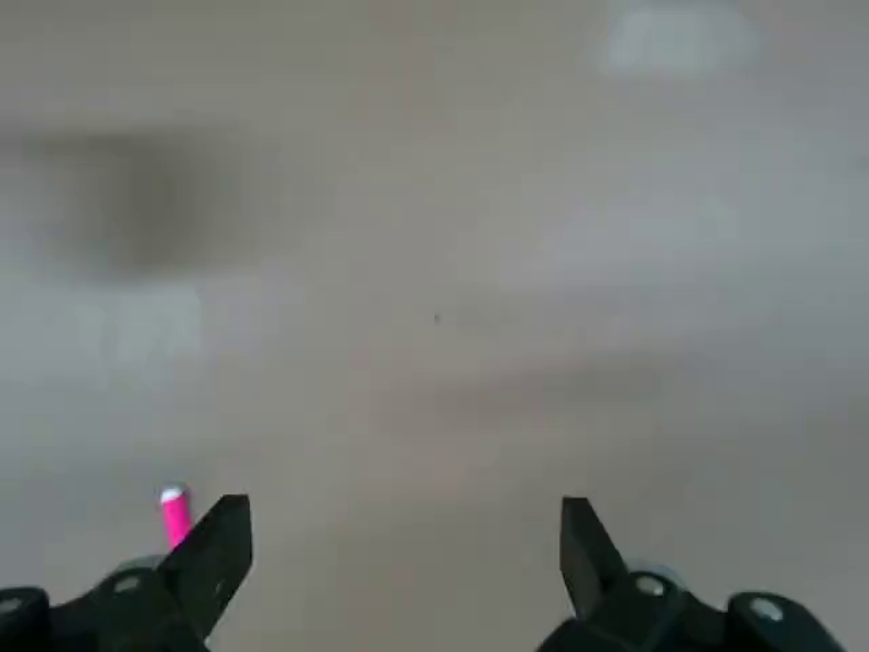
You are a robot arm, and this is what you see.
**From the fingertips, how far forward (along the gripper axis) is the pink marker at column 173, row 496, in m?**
About 0.243 m.

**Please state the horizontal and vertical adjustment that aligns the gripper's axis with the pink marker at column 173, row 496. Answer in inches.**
The alignment correction needed for the pink marker at column 173, row 496 in the end effector's frame is 8.1 in left and 4.3 in down.

